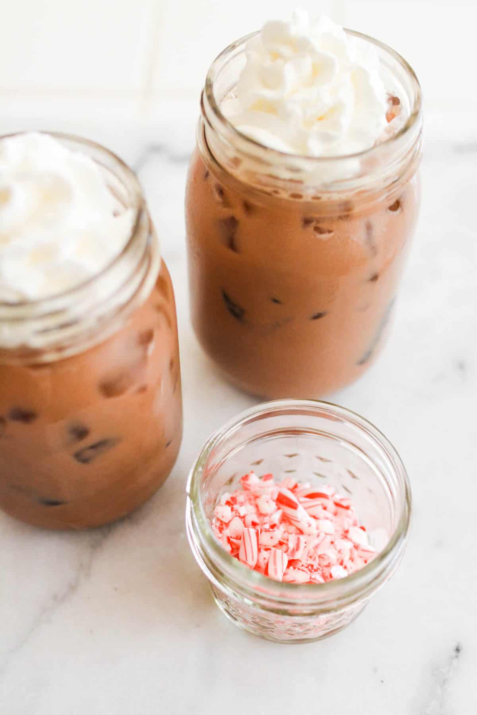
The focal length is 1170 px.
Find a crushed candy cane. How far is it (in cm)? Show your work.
Pixel: (291, 530)
Edges: (215, 509), (374, 552)
Span in pixels = sqrt((374 - 215)^2 + (552 - 509)^2) = 165 px
Real span: about 5.5 cm
Depth = focal length * real span / span in pixels = 1170 * 5.5 / 165 = 39.0 cm
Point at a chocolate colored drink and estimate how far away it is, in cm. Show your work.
Pixel: (295, 254)
Edges: (240, 48), (309, 394)
Span in pixels = sqrt((309 - 240)^2 + (394 - 48)^2) = 353 px
Real span: about 11.6 cm
Depth = focal length * real span / span in pixels = 1170 * 11.6 / 353 = 38.4 cm
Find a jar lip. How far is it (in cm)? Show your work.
Pixel: (287, 588)
Edges: (197, 459), (392, 560)
Span in pixels = sqrt((392 - 197)^2 + (560 - 459)^2) = 220 px
Real span: about 6.6 cm
Depth = focal length * real span / span in pixels = 1170 * 6.6 / 220 = 35.1 cm
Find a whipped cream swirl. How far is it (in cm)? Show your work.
Pixel: (309, 89)
Edges: (241, 74), (386, 108)
Span in pixels = sqrt((386 - 241)^2 + (108 - 74)^2) = 149 px
Real span: about 4.7 cm
Depth = focal length * real span / span in pixels = 1170 * 4.7 / 149 = 36.9 cm
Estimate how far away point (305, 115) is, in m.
0.364
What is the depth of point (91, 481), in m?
0.376
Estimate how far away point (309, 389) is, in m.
0.435
